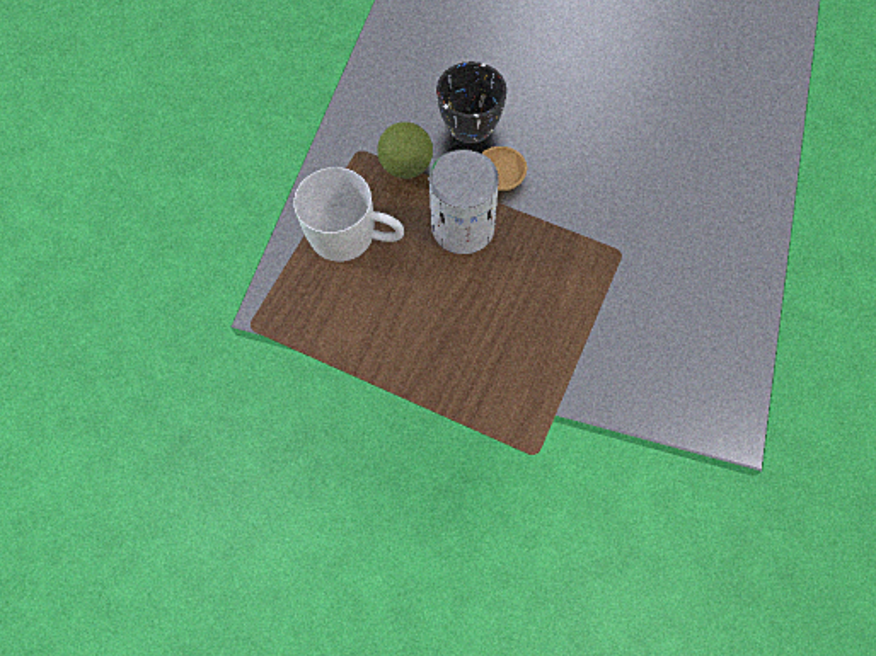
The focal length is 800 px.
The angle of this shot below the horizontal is 67°.
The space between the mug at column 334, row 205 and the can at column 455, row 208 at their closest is 34 millimetres.
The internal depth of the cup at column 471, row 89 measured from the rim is 68 millimetres.
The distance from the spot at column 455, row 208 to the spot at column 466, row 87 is 231 millimetres.
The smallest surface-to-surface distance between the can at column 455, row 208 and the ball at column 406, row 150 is 41 millimetres.
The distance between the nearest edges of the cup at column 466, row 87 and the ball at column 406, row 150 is 28 millimetres.
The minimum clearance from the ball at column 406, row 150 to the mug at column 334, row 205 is 46 millimetres.
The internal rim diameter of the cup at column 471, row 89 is 75 millimetres.
